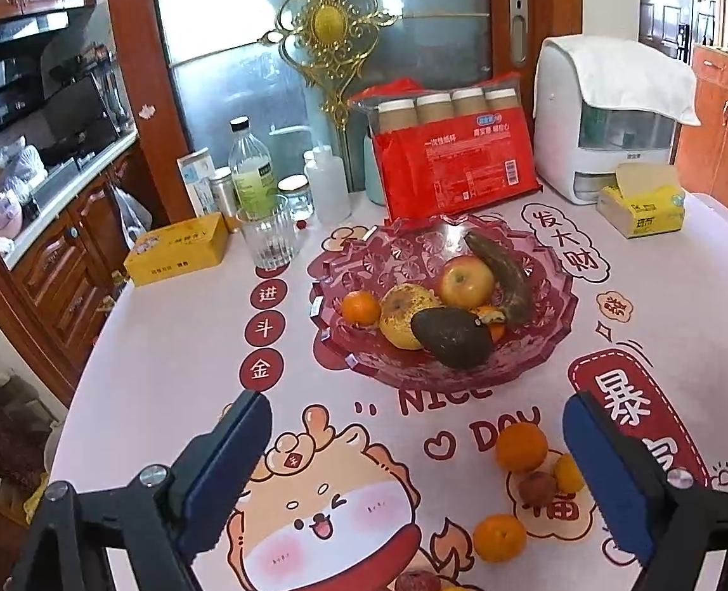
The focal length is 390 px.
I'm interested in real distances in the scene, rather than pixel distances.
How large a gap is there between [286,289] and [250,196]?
0.648 feet

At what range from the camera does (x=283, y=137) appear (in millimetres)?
692

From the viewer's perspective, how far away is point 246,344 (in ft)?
1.54

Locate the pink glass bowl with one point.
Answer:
(548, 342)

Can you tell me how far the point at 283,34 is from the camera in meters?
0.56

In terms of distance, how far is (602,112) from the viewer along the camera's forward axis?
19.10 inches

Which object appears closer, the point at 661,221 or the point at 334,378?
the point at 334,378

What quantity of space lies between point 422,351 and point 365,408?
8.5cm

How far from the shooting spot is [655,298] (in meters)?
0.41

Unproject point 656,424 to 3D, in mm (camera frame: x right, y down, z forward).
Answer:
(285, 132, 290)

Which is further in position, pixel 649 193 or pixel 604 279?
pixel 649 193

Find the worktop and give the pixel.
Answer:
[161,367]

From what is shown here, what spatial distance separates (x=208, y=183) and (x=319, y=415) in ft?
1.54

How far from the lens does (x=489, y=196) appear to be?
1.963 ft

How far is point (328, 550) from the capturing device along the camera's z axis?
0.27 m

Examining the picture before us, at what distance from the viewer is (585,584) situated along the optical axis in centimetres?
20.5

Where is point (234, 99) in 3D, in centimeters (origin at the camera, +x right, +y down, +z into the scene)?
(-25.0, -36.0, 63.4)

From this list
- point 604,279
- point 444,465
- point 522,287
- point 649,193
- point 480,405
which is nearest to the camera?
point 444,465

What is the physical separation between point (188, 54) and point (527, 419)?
0.77 m
